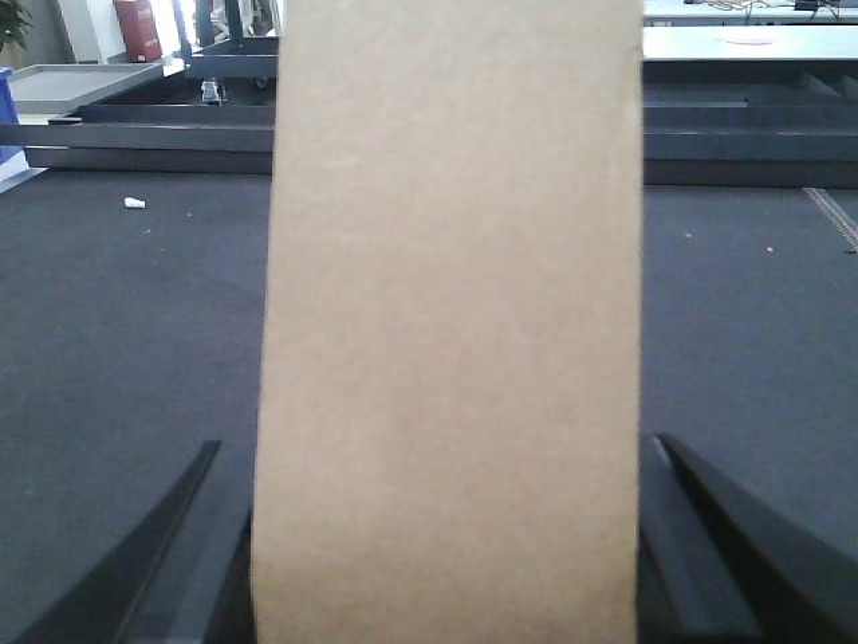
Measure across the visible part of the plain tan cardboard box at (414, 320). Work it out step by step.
Physical size ≈ 4.7 cm
Edges: (266, 319), (640, 324)
Size in the image = √((640 − 266)² + (324 − 319)²) = 374 px
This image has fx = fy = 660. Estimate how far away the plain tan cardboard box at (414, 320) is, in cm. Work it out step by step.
Distance = focal length × physical size / size in the image = 660 × 4.7 / 374 = 8.3 cm
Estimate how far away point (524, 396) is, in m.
0.081
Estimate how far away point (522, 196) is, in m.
0.082
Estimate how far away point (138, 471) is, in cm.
53.3
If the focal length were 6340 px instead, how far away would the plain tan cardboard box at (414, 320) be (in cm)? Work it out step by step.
Distance = focal length × physical size / size in the image = 6340 × 4.7 / 374 = 79.7 cm
